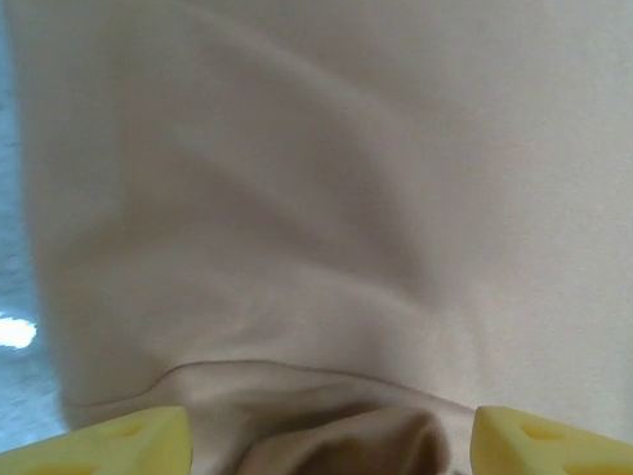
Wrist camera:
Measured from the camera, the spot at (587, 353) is 14.0 centimetres away.
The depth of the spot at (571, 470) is 6.8 centimetres.
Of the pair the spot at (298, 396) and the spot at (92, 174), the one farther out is the spot at (298, 396).
